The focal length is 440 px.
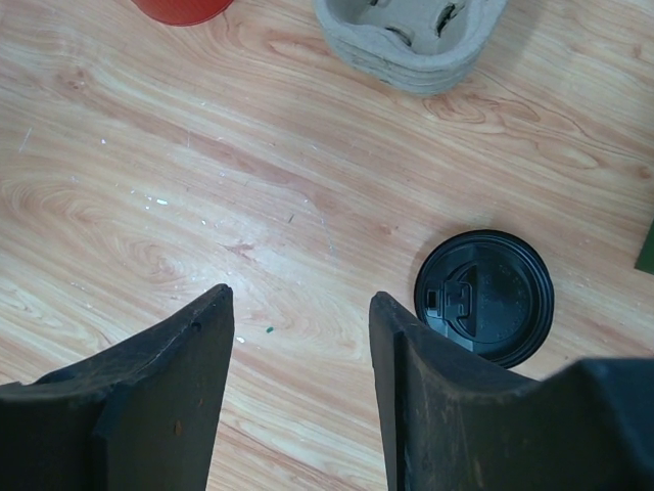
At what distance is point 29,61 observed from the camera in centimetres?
35.4

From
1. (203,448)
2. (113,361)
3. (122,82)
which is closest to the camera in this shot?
(113,361)

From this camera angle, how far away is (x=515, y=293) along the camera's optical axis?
304mm

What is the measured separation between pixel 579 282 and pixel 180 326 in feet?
0.994

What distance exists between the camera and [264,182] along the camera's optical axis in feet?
1.106

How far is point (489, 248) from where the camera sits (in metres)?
0.300

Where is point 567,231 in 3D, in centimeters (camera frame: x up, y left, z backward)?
(1.0, -17.2, -31.5)

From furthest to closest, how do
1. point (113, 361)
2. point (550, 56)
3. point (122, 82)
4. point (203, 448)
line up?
1. point (122, 82)
2. point (550, 56)
3. point (203, 448)
4. point (113, 361)

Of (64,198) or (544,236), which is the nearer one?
(544,236)

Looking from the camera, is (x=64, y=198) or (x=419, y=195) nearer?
(x=419, y=195)

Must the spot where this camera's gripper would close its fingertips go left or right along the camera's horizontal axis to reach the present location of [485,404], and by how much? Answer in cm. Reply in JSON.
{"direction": "right", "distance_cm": 2.5}

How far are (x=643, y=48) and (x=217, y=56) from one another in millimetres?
306

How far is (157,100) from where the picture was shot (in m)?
0.344

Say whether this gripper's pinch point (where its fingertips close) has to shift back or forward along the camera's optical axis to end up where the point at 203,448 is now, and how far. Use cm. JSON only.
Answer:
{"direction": "back", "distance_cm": 4.0}

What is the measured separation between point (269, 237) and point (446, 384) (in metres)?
0.279

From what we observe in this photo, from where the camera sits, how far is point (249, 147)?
337 mm

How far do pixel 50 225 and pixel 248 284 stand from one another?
0.580ft

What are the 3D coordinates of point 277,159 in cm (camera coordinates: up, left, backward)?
(6.6, 3.8, -33.5)

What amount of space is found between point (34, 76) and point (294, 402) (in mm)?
341

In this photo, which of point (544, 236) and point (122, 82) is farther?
point (122, 82)

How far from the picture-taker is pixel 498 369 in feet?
0.265

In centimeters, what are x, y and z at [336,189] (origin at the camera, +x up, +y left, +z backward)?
(4.2, -0.7, -33.2)

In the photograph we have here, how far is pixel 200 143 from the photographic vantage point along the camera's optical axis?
34.1cm

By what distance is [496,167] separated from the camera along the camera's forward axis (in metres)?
0.319

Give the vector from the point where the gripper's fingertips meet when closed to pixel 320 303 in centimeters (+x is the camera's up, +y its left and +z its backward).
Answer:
(-2.7, -0.4, -18.7)

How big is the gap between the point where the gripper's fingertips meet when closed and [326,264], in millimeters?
186

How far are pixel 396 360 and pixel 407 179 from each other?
0.249 metres
